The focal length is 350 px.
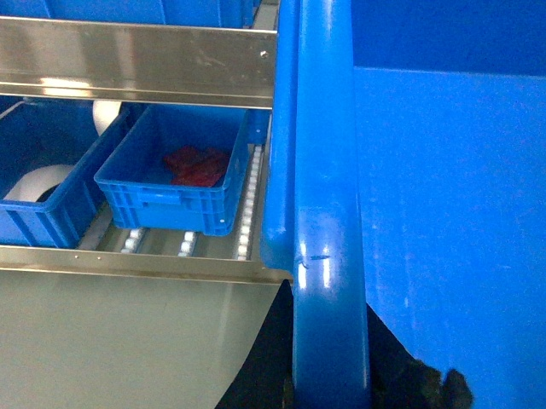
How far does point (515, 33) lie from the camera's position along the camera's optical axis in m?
0.255

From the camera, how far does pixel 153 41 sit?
400mm

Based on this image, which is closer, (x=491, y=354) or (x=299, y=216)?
(x=299, y=216)

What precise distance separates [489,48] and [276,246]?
0.284m

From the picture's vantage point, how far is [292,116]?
91 mm

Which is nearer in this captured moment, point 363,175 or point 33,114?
point 363,175

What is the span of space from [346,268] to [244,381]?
30 mm

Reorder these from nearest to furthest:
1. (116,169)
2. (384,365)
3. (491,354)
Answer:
1. (384,365)
2. (491,354)
3. (116,169)

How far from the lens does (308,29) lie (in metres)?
0.100

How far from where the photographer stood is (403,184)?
259 mm

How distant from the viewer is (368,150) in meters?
0.267

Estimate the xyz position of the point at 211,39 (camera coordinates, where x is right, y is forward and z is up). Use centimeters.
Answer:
(-8.2, 39.9, 20.1)

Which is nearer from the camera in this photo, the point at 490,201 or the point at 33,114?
the point at 490,201

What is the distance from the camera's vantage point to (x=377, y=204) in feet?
0.834

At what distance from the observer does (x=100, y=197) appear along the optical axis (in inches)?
35.52

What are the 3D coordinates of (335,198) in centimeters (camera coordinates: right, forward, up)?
(1.2, 7.9, 0.3)

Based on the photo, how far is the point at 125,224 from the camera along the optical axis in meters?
0.901

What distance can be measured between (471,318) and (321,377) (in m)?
0.200

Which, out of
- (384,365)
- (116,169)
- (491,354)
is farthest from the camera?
(116,169)

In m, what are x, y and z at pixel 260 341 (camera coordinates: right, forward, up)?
(-0.004, 0.072, -0.027)

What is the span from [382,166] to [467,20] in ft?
0.398

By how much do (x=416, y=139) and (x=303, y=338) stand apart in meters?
0.240
